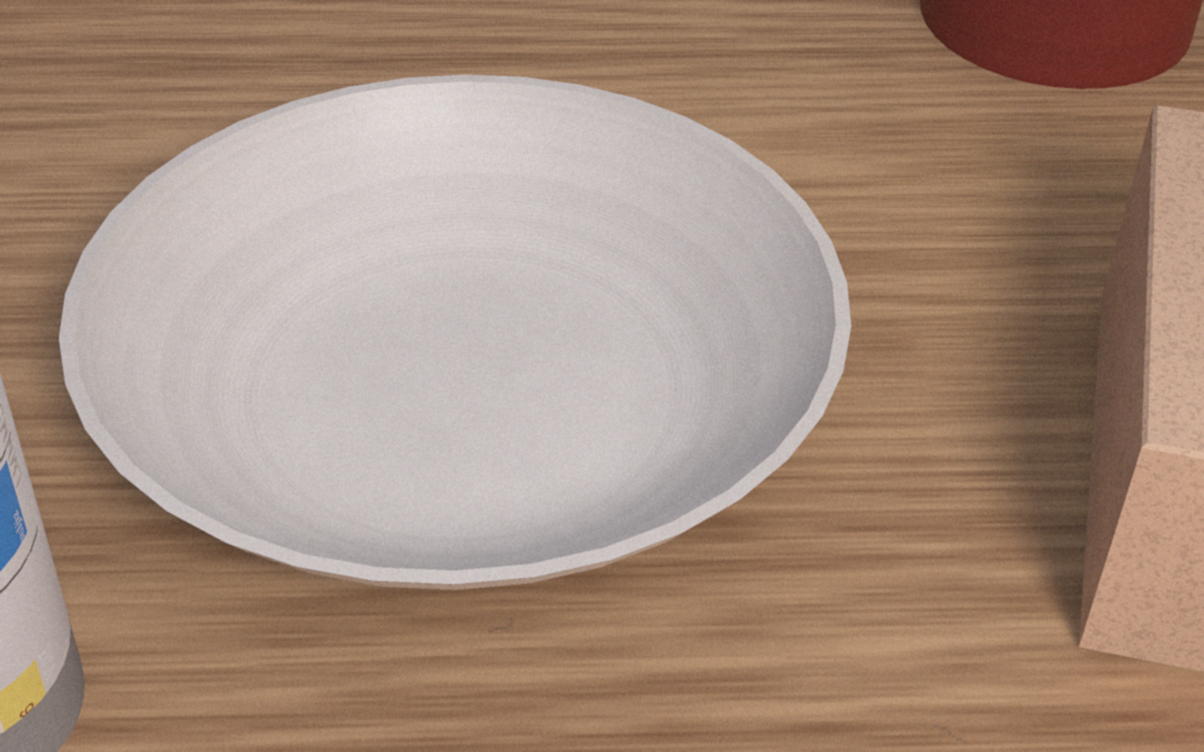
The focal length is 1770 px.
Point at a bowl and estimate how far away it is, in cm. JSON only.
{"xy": [455, 330], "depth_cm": 39.1}
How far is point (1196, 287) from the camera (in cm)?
32.7
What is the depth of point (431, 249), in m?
0.409
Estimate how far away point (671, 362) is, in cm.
38.3
